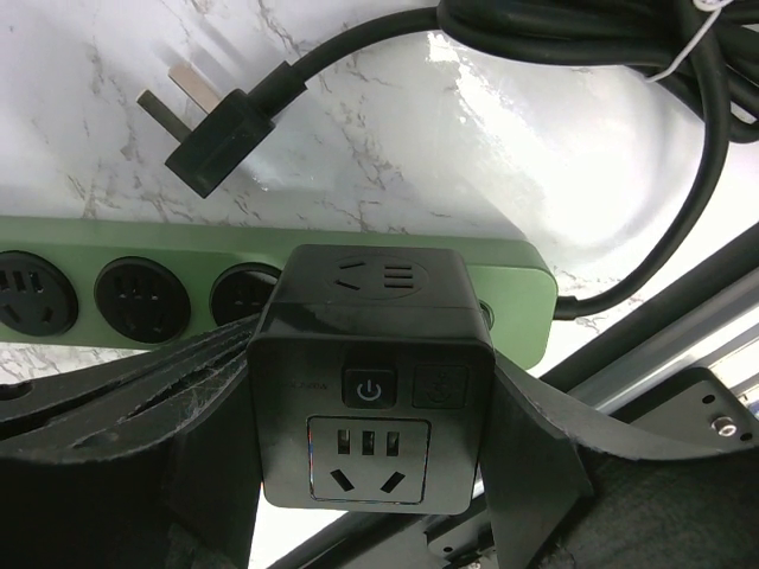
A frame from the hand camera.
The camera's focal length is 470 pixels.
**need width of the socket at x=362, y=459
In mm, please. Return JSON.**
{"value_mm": 31}

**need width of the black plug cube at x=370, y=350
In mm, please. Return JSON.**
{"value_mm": 58}

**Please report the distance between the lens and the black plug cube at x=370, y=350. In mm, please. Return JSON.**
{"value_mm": 109}

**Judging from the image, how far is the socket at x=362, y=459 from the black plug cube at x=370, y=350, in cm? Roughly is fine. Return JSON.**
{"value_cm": 3}

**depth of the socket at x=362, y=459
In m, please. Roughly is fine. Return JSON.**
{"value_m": 0.12}

